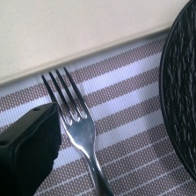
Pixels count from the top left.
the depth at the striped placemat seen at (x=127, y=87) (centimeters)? 15.9 centimeters from the camera.
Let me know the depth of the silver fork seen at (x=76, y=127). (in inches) I'd say 6.1 inches.
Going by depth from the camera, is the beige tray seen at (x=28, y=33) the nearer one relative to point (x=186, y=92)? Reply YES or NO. NO
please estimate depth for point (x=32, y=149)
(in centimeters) Approximately 7.2 centimeters.
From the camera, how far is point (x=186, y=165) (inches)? Its depth is about 4.9 inches.
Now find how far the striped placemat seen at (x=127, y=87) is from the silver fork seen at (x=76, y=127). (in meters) Roughly 0.052 meters in a straight line.
